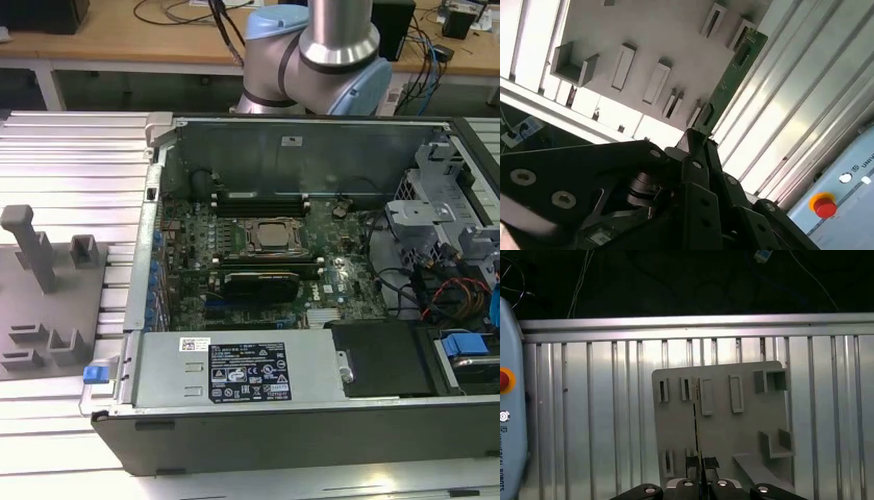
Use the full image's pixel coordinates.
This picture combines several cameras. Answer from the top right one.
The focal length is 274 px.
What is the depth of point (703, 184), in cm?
10.9
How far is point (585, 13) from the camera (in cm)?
30.9
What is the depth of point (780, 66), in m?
0.339
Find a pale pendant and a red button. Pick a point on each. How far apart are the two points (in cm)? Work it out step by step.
Pale pendant: pixel (859, 208), depth ~ 40.9 cm
Red button: pixel (824, 205), depth ~ 38.0 cm
Difference across the image ~ 7.1 cm
Depth difference = 40.9 - 38.0 = 2.9 cm
Straight-line distance = sqrt(difference across the image**2 + depth difference**2) = sqrt(7.1**2 + 2.9**2) = 7.7 cm
